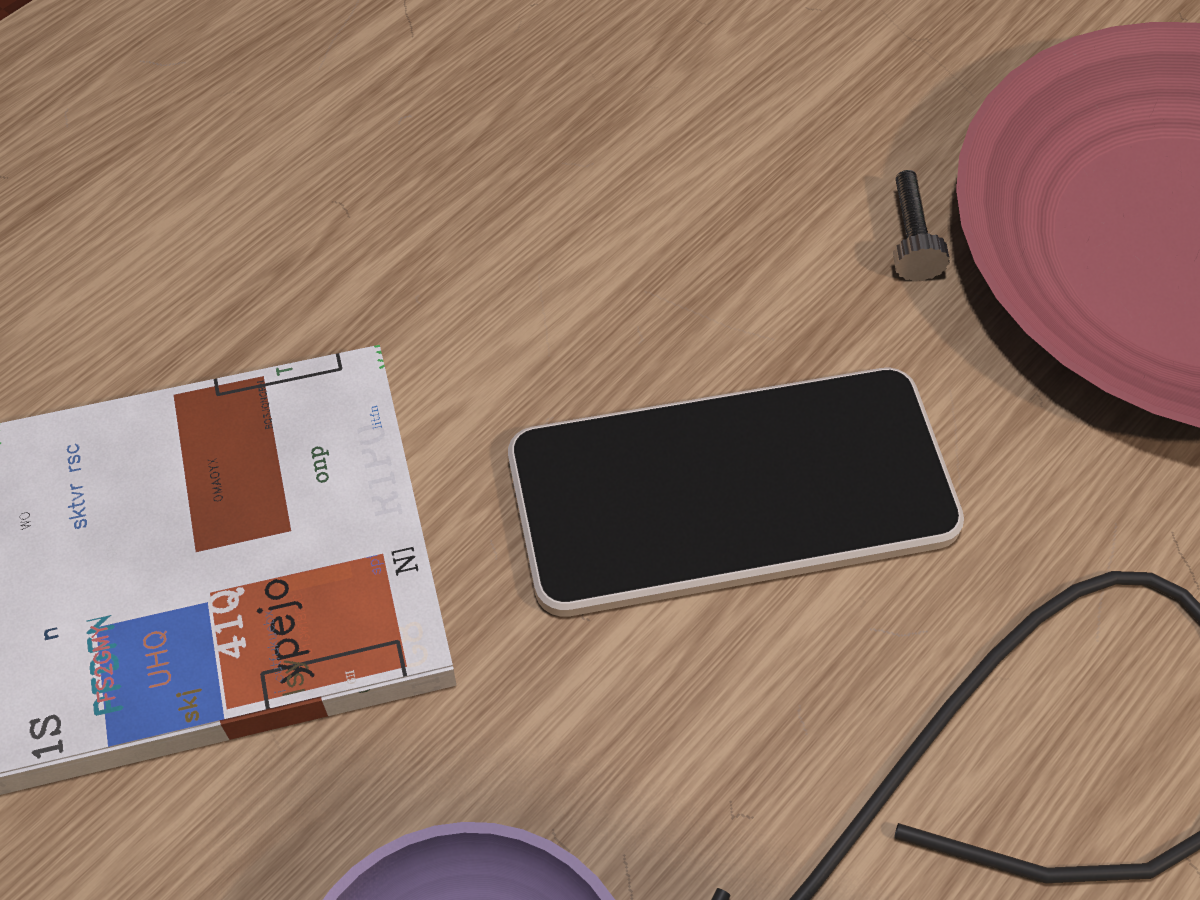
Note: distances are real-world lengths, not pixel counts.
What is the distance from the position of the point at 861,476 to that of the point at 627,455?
0.08m

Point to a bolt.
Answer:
(918, 243)

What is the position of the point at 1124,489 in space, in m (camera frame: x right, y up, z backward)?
(0.175, -0.013, -0.501)

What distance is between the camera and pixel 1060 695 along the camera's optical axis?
46.4cm

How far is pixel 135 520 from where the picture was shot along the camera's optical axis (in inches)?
18.72

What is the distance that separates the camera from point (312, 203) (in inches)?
22.03

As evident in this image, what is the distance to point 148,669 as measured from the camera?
0.45 m

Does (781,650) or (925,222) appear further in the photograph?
(925,222)

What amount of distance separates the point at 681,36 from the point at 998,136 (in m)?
0.14

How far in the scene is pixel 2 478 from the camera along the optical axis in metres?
0.48

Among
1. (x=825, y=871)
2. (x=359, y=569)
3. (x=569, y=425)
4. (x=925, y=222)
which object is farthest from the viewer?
(x=925, y=222)

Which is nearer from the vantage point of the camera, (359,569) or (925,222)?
(359,569)

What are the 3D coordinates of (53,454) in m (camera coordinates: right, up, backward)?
(-0.177, -0.001, -0.487)

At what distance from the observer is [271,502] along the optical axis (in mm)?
479

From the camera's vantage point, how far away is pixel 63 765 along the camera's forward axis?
0.44m

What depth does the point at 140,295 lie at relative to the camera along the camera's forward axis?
0.54 m

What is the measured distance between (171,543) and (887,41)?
0.34m

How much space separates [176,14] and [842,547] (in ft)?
1.14
